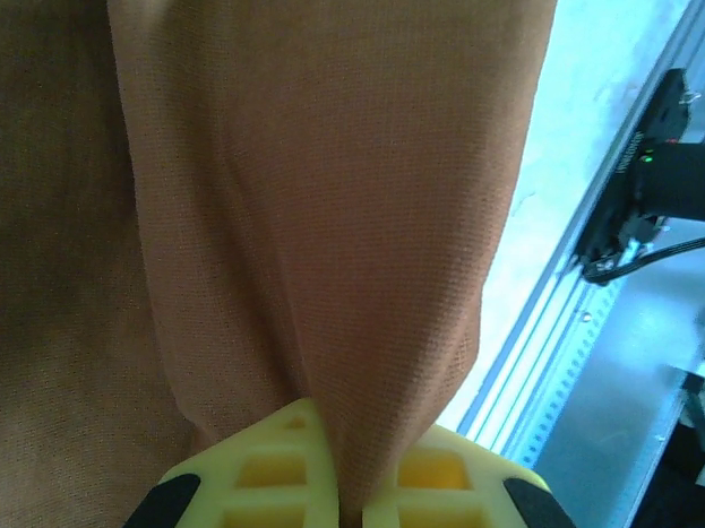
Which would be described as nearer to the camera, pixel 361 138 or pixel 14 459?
pixel 361 138

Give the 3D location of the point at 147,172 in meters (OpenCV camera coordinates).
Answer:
(-0.054, -0.024, 0.115)

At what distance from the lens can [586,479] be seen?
1.707ft

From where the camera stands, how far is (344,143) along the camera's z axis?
0.270 feet

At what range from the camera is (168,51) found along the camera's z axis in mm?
114

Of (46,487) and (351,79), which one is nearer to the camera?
(351,79)

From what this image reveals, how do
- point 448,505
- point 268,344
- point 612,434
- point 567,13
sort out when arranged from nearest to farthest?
point 448,505
point 268,344
point 567,13
point 612,434

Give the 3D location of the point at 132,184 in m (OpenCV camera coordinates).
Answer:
(-0.072, -0.026, 0.145)

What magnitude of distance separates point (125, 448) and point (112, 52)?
0.131 metres

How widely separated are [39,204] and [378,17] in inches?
4.49

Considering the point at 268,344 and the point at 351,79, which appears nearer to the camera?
the point at 351,79

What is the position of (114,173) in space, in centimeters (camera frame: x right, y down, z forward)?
(-7.6, -2.9, 14.1)

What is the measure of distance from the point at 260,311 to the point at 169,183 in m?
0.041

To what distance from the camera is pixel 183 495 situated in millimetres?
58

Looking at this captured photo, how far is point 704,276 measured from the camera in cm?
62.7

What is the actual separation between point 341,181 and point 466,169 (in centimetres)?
2.4

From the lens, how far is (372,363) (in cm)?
7.2

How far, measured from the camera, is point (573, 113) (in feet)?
1.034

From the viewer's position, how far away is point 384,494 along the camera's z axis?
59 millimetres

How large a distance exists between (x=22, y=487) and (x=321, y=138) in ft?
0.482

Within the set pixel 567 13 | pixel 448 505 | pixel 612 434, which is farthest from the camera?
pixel 612 434

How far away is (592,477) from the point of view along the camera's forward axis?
20.87 inches

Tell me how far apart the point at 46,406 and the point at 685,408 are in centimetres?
86.1
